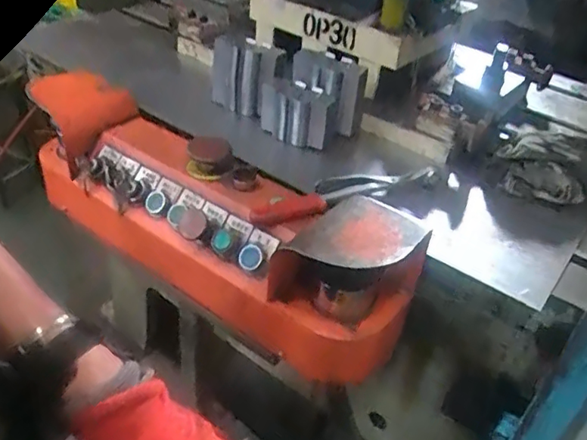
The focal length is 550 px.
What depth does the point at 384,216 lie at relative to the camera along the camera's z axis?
23.32 inches

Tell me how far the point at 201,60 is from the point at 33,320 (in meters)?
0.643

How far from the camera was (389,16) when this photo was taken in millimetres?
737

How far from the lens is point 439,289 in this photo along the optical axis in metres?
0.651

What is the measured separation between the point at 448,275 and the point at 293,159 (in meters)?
0.262

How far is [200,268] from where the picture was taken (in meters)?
0.655

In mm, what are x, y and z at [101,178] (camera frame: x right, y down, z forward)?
(-249, -53, 714)

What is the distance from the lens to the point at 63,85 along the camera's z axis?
2.521 feet

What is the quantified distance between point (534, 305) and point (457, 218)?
133 mm

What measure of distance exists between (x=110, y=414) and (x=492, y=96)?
0.635 m

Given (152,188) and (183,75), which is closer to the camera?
(152,188)

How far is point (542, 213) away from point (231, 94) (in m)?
0.466

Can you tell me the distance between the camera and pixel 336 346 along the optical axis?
22.84 inches

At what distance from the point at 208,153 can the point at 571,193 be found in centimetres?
47.5

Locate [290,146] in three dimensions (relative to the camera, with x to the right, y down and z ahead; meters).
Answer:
(-0.004, -0.099, 0.735)

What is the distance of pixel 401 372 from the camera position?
86.3cm

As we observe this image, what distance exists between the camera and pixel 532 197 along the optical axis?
74.9 centimetres

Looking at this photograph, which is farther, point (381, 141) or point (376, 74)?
point (381, 141)

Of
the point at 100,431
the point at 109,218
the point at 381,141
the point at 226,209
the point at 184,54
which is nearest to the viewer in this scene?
the point at 100,431

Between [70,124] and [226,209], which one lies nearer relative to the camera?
[226,209]

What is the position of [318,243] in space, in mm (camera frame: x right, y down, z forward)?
(27, 24, 576)

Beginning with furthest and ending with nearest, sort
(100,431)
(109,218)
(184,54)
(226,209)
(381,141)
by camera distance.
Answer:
(184,54)
(381,141)
(109,218)
(226,209)
(100,431)

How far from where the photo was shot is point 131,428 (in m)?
0.363
